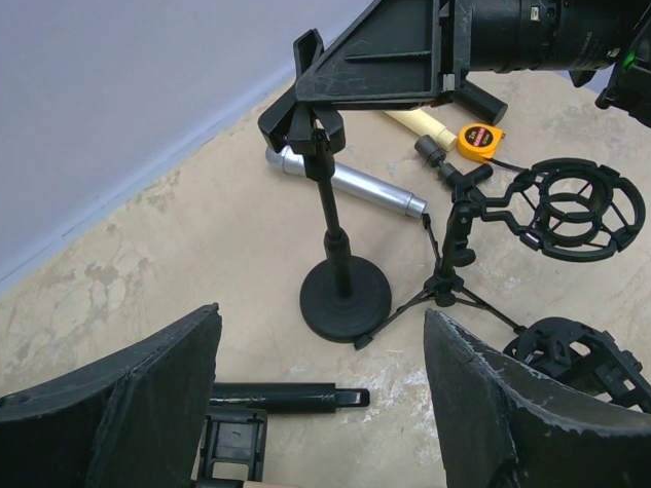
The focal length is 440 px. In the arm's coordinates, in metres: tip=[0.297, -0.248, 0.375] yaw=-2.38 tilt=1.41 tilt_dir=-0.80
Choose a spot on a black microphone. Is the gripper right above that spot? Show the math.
Black microphone: pixel (286, 397)
Where the gripper would land: (364, 455)
Gap right in the picture ≈ -0.078 m
Gap up in the picture ≈ 0.052 m
Picture right, in the arm's axes = (cos(yaw), sin(yaw)) = (cos(-2.38), sin(-2.38)) = (-0.724, -0.690)
Picture up, in the arm's axes = (-sin(yaw), cos(yaw)) = (0.690, -0.724)
Move = gap right * picture right + gap up * picture up = -0.078 * (-0.724, -0.690) + 0.052 * (0.690, -0.724) = (0.092, 0.016) m
Target = tip + move = (0.297, -0.248) + (0.092, 0.016) = (0.389, -0.232) m
Distance to move = sqrt(0.092^2 + 0.016^2) = 0.093 m
Lined up (within 0.02 m)? 0.093 >= 0.02, so no
